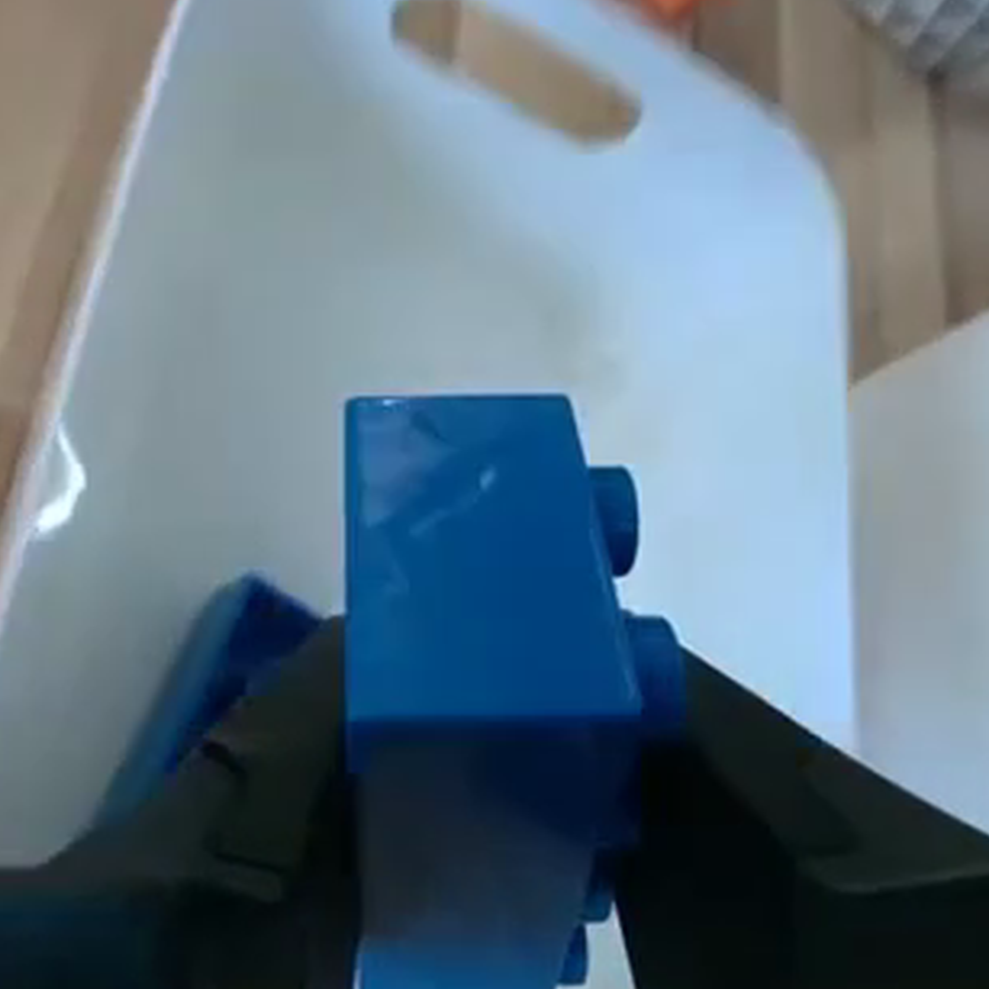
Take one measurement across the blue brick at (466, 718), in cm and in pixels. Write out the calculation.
Physical size ≈ 2.1 cm
Opposite edges: (346, 718), (639, 718)
Size in the image = 639 - 346 = 293 px
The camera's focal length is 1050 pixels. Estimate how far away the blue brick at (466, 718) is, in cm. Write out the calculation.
Depth = focal length × physical size / size in the image = 1050 × 2.1 / 293 = 7.5 cm
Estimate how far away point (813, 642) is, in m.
0.19
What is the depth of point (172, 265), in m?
0.23
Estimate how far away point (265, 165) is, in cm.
23.9
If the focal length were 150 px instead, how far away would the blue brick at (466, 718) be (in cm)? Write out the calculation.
Depth = focal length × physical size / size in the image = 150 × 2.1 / 293 = 1.1 cm
